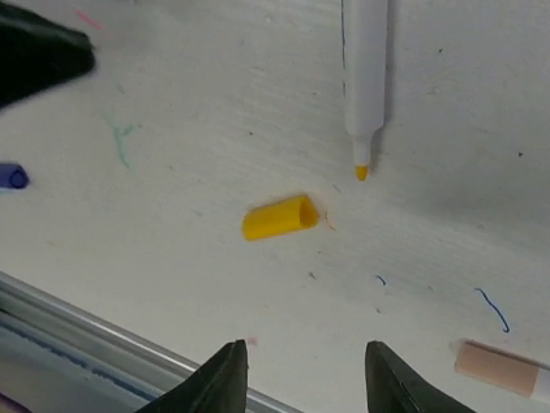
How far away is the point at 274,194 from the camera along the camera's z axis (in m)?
0.206

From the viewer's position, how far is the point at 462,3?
0.136m

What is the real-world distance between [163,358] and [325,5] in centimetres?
24.5

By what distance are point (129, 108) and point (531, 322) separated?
7.01 inches

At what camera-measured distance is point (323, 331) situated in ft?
0.790

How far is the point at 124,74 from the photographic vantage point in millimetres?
205

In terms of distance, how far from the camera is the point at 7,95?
0.492ft

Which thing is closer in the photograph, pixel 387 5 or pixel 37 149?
pixel 387 5

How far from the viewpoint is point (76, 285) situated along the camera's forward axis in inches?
12.79

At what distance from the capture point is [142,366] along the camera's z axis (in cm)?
34.1

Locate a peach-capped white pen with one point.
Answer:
(502, 369)

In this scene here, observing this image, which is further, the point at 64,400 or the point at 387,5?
the point at 64,400

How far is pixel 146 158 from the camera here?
8.94 inches

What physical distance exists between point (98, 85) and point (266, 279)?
109mm

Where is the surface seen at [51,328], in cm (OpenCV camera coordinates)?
(-16.1, 8.9, 37.3)

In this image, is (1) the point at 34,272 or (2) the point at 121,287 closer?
(2) the point at 121,287

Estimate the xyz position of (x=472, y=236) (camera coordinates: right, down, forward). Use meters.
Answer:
(0.069, 0.010, 0.174)

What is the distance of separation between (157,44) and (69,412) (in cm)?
39.1
